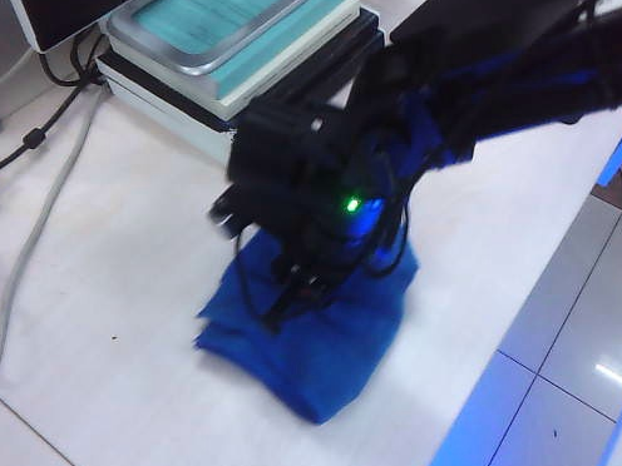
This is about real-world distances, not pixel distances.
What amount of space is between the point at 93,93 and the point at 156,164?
0.473 ft

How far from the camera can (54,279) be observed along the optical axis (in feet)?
1.81

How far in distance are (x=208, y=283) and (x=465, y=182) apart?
1.021 ft

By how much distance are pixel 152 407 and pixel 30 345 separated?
131 mm

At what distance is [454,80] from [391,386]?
0.984 ft

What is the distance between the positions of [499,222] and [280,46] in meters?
0.31

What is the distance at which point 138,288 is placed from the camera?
55.1cm

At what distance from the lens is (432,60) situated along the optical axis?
30.8cm

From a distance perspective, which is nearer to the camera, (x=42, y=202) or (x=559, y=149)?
(x=42, y=202)

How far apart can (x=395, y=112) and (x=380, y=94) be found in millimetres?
16

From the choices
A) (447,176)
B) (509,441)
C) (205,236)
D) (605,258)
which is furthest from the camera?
(605,258)

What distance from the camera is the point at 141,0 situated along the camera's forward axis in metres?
0.64

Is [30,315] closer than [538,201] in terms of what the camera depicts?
Yes

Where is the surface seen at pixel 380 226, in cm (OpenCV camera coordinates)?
(4.6, -0.4, 37.4)

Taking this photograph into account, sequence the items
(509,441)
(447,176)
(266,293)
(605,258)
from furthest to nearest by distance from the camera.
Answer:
(605,258)
(509,441)
(447,176)
(266,293)

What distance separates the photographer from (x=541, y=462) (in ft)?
3.94

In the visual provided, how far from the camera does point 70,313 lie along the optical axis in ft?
1.75

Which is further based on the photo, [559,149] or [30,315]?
[559,149]

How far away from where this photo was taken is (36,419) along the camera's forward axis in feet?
1.55

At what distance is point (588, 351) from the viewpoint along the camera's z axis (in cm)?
136.4

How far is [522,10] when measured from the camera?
2.763 feet

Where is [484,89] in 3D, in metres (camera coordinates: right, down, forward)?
(0.087, -0.072, 0.290)

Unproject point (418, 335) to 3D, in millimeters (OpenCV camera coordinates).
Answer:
(102, 97, 537)
